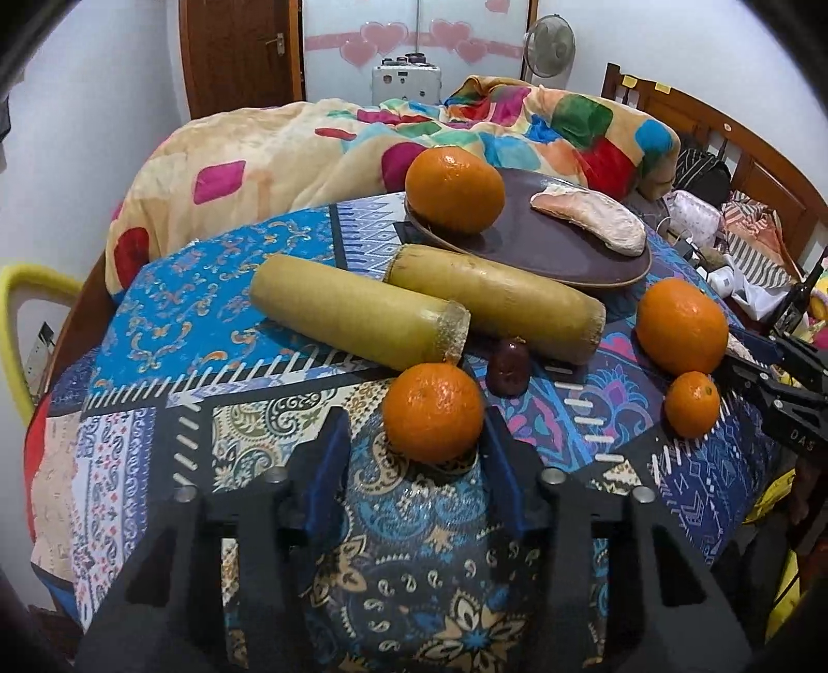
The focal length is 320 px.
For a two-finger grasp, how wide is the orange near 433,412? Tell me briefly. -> To grasp the orange near 433,412, the gripper must open about 1.4 in.
